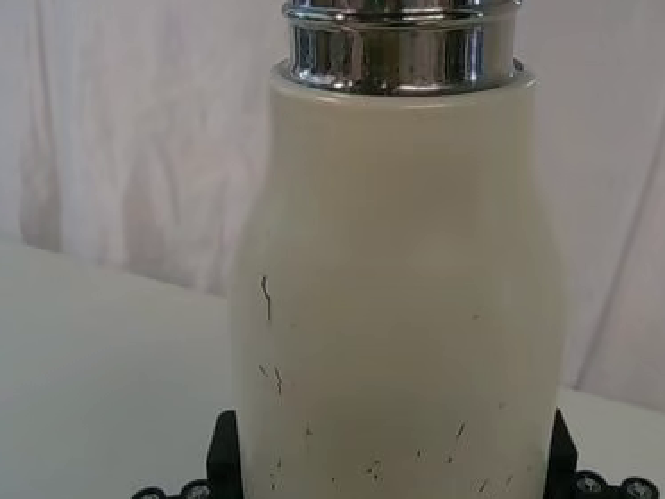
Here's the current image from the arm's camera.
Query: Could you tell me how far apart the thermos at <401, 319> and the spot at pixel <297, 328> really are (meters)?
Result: 0.019 m.
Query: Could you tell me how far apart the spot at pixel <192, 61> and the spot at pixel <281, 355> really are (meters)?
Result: 0.508 m.
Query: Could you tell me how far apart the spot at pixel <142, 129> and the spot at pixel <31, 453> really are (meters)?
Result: 0.320 m.
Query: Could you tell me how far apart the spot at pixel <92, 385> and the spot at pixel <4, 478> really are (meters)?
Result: 0.088 m.
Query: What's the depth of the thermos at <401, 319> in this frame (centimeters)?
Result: 11.8 cm.
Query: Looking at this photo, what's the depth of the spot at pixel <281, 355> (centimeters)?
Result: 12.9 cm.
